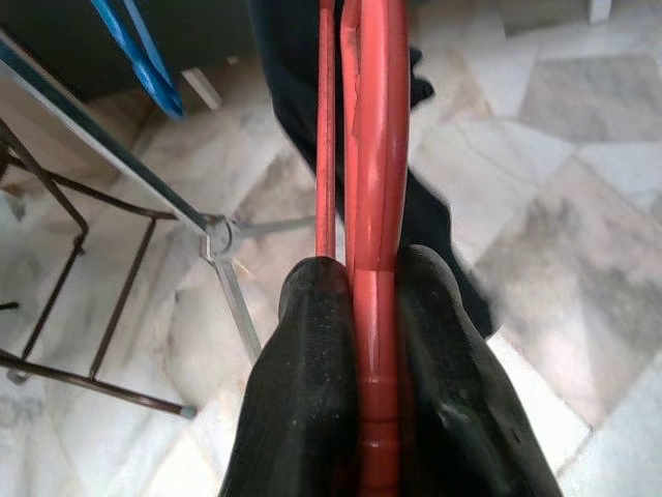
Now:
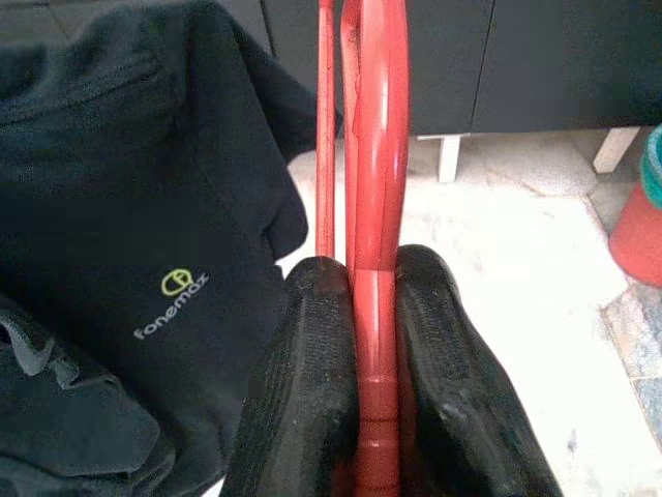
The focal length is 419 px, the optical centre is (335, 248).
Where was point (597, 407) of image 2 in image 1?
out of view
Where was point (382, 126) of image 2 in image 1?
moved
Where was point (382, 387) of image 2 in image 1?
moved
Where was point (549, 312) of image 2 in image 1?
out of view
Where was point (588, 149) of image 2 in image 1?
out of view
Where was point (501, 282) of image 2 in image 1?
out of view
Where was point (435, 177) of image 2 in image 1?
[589, 24]
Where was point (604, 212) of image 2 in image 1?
out of view
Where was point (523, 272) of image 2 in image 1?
out of view
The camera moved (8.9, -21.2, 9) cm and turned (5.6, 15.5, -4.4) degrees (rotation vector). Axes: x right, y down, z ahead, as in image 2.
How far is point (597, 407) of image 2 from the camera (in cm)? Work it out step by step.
Same point in image 1: out of view, so can't triangulate
Depth by eye: about 73.9 cm
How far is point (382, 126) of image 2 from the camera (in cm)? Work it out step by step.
Same point in image 1: it moved, so can't triangulate
Depth by eye: about 7.1 cm
